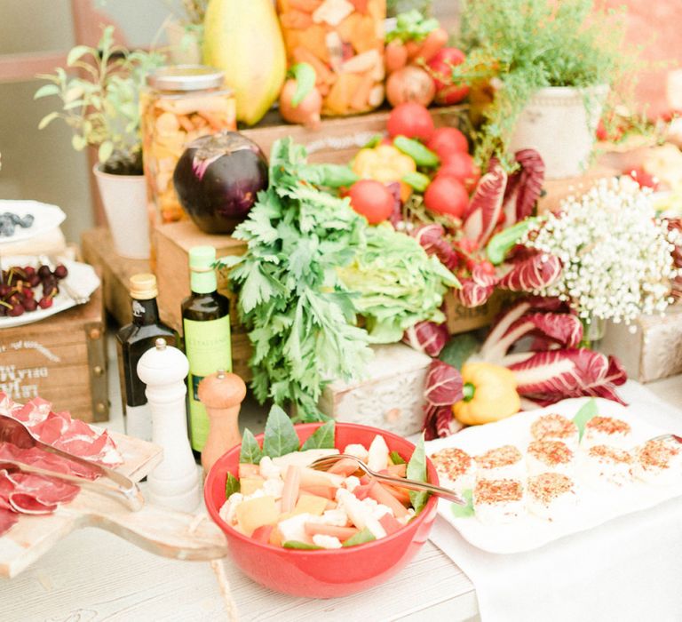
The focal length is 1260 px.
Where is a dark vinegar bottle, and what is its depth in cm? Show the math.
Pixel: (203, 337)
Endpoints: (198, 456), (207, 246)
Span in pixels = sqrt((207 - 198)**2 + (456 - 246)**2) = 210 px
Physical span ~ 25.9 cm
Depth = focal length * physical span / span in pixels = 1260 * 25.9 / 210 = 155.4 cm
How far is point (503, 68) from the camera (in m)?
1.811
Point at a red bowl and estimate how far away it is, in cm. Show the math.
Pixel: (322, 562)
Endpoints: (228, 538), (429, 530)
Span in pixels = sqrt((429 - 228)**2 + (538 - 530)**2) = 201 px
Physical span ~ 20.9 cm
Depth = focal length * physical span / span in pixels = 1260 * 20.9 / 201 = 131.0 cm
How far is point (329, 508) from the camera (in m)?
1.364
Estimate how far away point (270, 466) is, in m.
1.417
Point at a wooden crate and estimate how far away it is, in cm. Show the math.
Pixel: (339, 132)
Endpoints: (241, 132), (465, 113)
Span in pixels = sqrt((465 - 241)**2 + (132 - 113)**2) = 225 px
Physical span ~ 33.7 cm
Depth = focal length * physical span / span in pixels = 1260 * 33.7 / 225 = 188.7 cm
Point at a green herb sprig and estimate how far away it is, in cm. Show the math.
Pixel: (299, 285)
Endpoints: (289, 139), (305, 418)
Span in pixels = sqrt((305 - 289)**2 + (418 - 139)**2) = 279 px
Physical span ~ 35.1 cm
Depth = focal length * physical span / span in pixels = 1260 * 35.1 / 279 = 158.5 cm
